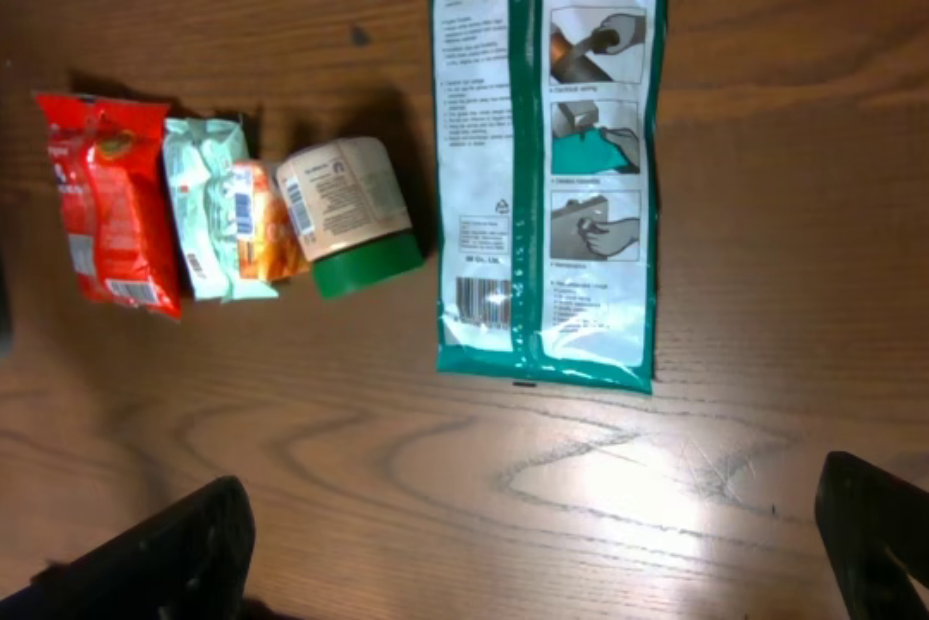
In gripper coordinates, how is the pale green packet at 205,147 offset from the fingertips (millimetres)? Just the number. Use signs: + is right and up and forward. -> (-217, 13, 317)
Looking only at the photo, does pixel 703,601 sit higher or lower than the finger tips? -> lower
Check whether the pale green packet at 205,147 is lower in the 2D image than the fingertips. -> no
